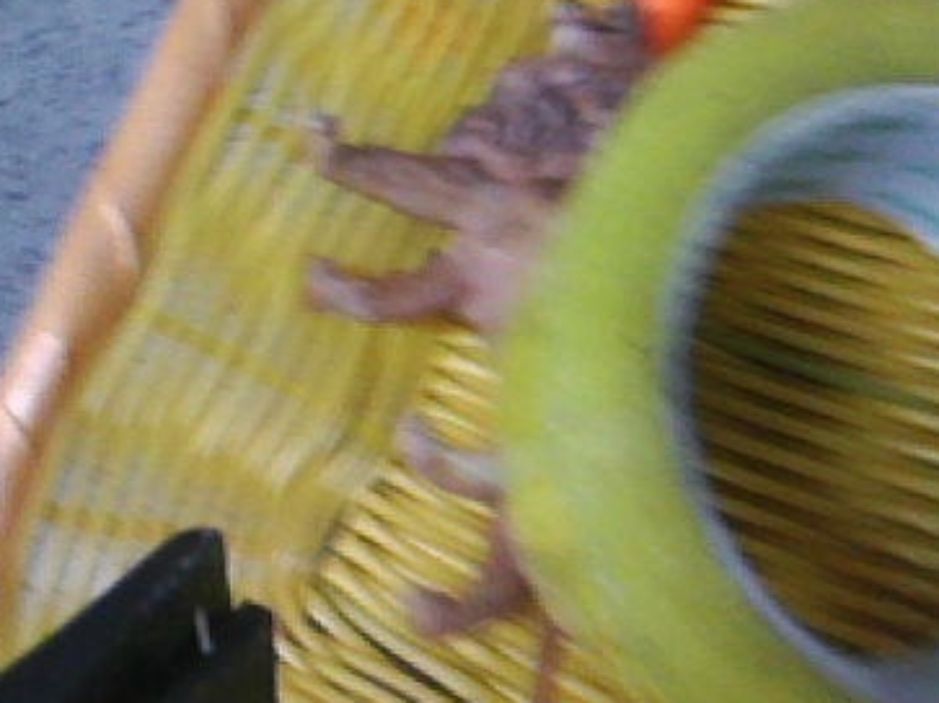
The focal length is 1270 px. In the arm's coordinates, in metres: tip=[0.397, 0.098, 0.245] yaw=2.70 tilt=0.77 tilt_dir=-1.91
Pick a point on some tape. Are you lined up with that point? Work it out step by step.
Tape: pixel (629, 451)
Where the gripper would land if lowered vertically: (660, 661)
Offset right in the picture ~ -0.002 m
Offset up in the picture ~ 0.026 m
Picture right, in the arm's axes = (cos(yaw), sin(yaw)) = (cos(2.70), sin(2.70)) = (-0.904, 0.427)
Picture up, in the arm's axes = (-sin(yaw), cos(yaw)) = (-0.427, -0.904)
Move = offset right * picture right + offset up * picture up = -0.002 * (-0.904, 0.427) + 0.026 * (-0.427, -0.904) = (-0.009, -0.024) m
Target = tip + move = (0.397, 0.098) + (-0.009, -0.024) = (0.388, 0.074) m
Length of the move = sqrt((-0.009)**2 + (-0.024)**2) = 0.026 m
Lined up (within 0.02 m)? 0.026 >= 0.02, so no
